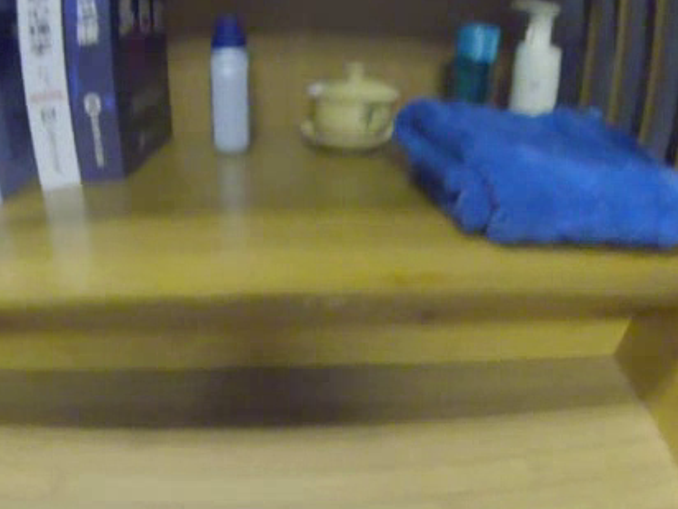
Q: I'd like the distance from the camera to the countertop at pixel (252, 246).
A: Close to 28.8 centimeters.
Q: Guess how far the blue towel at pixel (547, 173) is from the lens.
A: Looks like 29.4 centimeters.
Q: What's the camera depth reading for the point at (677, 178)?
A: 31.7 centimeters from the camera.
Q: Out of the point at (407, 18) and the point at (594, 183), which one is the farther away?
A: That would be the point at (407, 18).
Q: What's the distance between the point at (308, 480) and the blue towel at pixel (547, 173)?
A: roughly 24.1 centimeters
